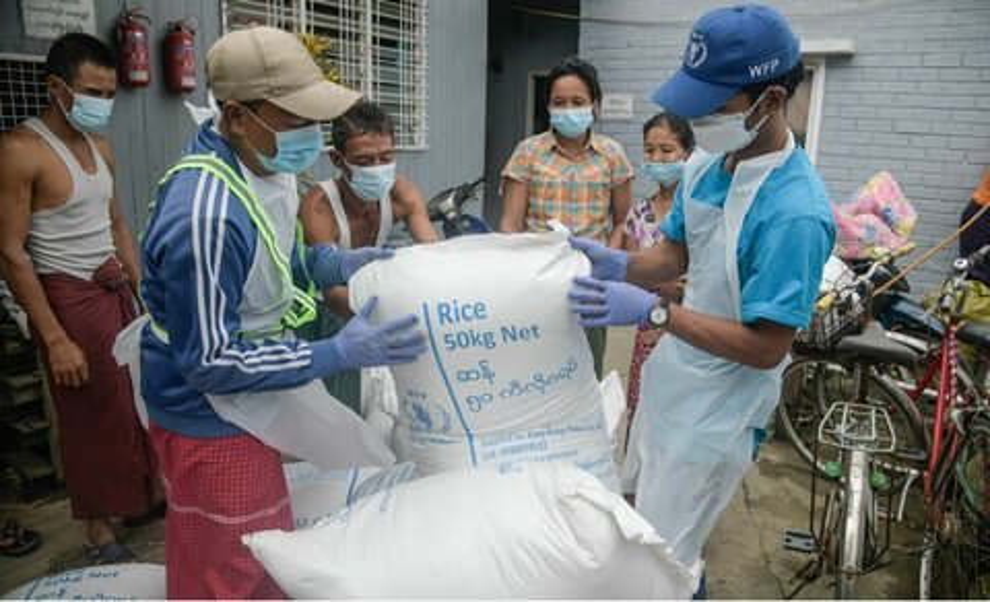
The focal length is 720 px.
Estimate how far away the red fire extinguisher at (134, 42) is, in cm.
342.0
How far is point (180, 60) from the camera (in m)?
3.676
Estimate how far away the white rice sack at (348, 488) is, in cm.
170.1
